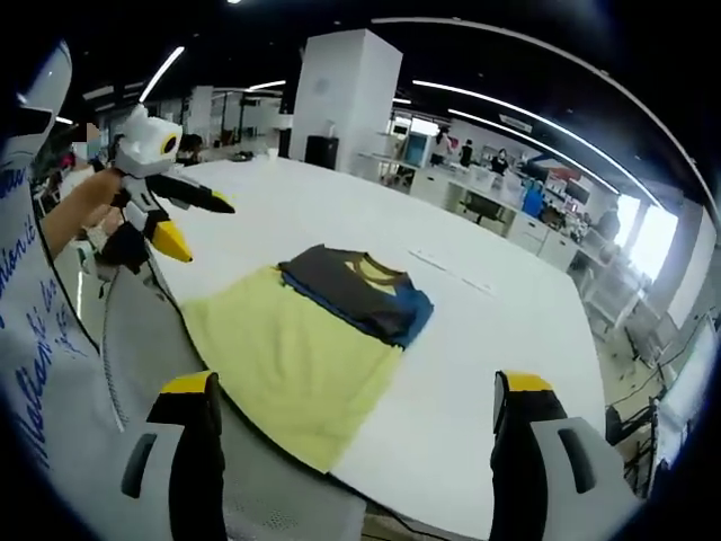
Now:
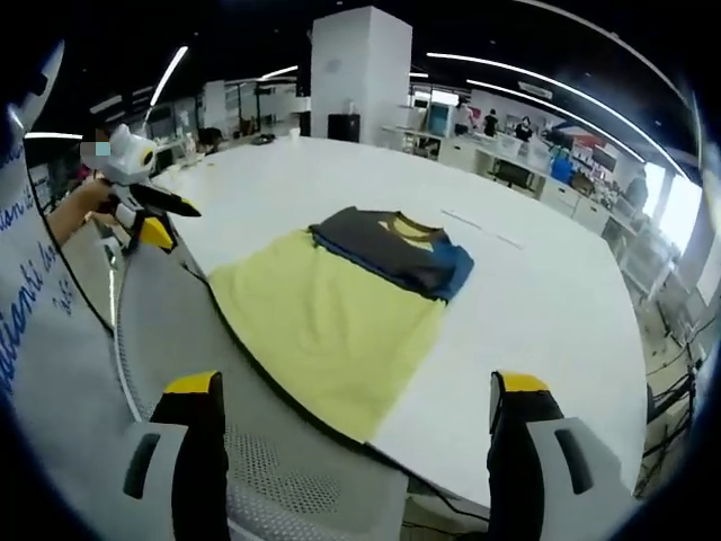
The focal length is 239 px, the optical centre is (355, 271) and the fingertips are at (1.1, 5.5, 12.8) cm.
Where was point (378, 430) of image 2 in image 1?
[339, 462]
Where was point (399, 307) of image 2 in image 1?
[359, 351]
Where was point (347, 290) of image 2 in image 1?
[312, 331]
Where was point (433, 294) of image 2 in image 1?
[391, 340]
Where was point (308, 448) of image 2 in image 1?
[274, 474]
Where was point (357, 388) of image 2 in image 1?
[319, 424]
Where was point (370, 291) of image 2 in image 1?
[333, 334]
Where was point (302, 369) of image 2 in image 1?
[268, 403]
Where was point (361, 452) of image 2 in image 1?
[322, 481]
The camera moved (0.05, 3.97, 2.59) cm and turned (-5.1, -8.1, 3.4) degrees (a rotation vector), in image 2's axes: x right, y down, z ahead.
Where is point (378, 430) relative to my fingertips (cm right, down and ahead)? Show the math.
Match in image 1: (339, 462)
Lens distortion: too large to triangulate
Depth ≈ 21.6 cm
Right of the camera ≈ 2.4 cm
Down from the camera ≈ 17.1 cm
Offset = (right, down, depth) − fingertips = (2.4, 17.1, 21.6) − (1.1, 5.5, 12.8) = (1.3, 11.6, 8.8) cm
Is that point where the fingertips would close? no
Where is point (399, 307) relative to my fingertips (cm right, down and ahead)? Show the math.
Match in image 1: (359, 351)
Lens distortion: too large to triangulate
Depth ≈ 35.4 cm
Right of the camera = (x − centre x) × depth / focal length = (399 − 355) × 35.4 / 239 = 6.5 cm
Down from the camera = (y − centre y) × depth / focal length = (307 − 271) × 35.4 / 239 = 5.3 cm
Offset = (right, down, depth) − fingertips = (6.5, 5.3, 35.4) − (1.1, 5.5, 12.8) = (5.4, -0.2, 22.6) cm
Is that point where the fingertips would close? no
